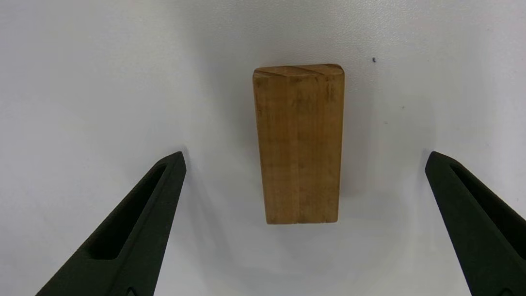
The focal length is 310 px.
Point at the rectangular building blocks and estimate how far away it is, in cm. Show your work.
Position in the image: (298, 143)
Edge pixels: (259, 146), (342, 142)
Size in pixels = √((342 − 259)² + (146 − 142)²) = 83 px
Actual size ≈ 3.9 cm
Depth = focal length × actual size ÷ size in pixels = 310 × 3.9 ÷ 83 = 14.6 cm
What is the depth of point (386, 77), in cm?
16.3
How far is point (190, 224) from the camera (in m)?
0.210
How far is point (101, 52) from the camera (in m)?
0.157
